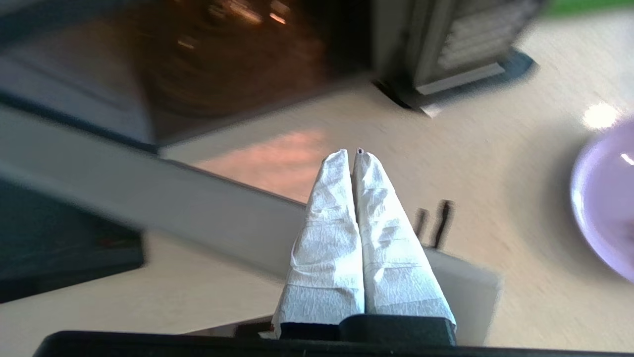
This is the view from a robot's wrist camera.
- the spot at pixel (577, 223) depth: 0.35 m.
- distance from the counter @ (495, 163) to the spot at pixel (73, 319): 0.62 m.
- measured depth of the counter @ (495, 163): 0.39 m.
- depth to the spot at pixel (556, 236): 0.37 m.
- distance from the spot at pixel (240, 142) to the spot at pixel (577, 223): 0.42 m.
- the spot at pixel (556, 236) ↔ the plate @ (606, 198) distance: 0.07 m.
